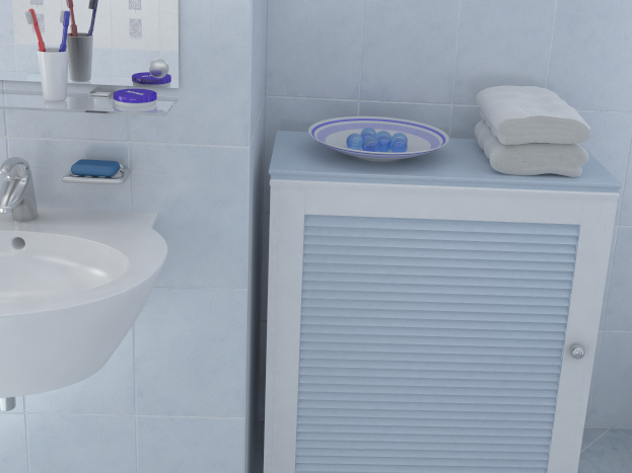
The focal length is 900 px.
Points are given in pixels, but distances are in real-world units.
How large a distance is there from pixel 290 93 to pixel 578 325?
955mm

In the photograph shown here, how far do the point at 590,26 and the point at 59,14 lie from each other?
134 cm

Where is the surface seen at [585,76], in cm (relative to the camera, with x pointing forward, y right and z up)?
(237, 73, 43)

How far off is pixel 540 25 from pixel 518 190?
54 cm

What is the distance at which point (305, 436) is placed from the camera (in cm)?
231

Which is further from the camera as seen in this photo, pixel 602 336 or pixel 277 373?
pixel 602 336

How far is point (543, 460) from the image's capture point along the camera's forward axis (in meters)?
2.33

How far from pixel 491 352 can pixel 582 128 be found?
0.60 m

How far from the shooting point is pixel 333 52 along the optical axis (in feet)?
7.72

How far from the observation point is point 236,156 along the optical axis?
194cm

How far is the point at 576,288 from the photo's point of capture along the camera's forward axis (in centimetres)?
215

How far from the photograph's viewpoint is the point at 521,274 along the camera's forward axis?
7.02 ft

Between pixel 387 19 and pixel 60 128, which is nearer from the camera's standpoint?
pixel 60 128

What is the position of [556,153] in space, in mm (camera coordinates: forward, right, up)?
(2046, 557, 192)

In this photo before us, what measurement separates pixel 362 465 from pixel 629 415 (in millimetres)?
938

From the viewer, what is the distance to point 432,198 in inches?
81.4

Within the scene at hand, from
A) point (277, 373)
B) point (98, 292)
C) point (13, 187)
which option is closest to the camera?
point (98, 292)

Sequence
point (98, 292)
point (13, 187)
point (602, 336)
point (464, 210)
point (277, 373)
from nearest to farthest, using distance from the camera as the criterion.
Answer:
1. point (98, 292)
2. point (13, 187)
3. point (464, 210)
4. point (277, 373)
5. point (602, 336)

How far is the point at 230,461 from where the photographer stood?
2.22 m

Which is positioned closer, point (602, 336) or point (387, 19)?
point (387, 19)

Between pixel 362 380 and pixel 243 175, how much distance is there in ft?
2.07

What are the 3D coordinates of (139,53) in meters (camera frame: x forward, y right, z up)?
(1.85, -0.36, 0.38)

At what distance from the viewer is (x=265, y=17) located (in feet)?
7.39
